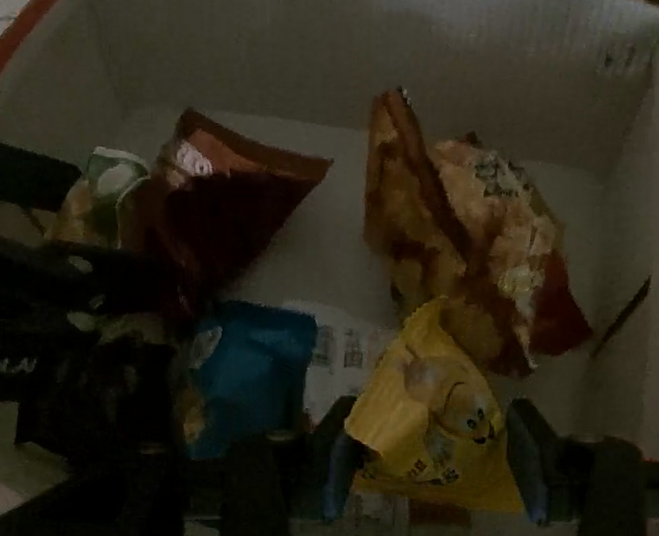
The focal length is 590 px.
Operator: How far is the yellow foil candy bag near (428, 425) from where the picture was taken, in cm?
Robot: 12.7 centimeters
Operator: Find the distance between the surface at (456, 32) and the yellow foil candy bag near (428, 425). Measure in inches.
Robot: 6.6 inches
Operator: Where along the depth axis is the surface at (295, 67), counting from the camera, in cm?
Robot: 27.2 centimeters
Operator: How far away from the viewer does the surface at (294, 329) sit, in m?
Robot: 0.205 meters
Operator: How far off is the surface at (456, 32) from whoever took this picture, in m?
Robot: 0.226 meters
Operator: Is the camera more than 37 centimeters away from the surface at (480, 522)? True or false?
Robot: false
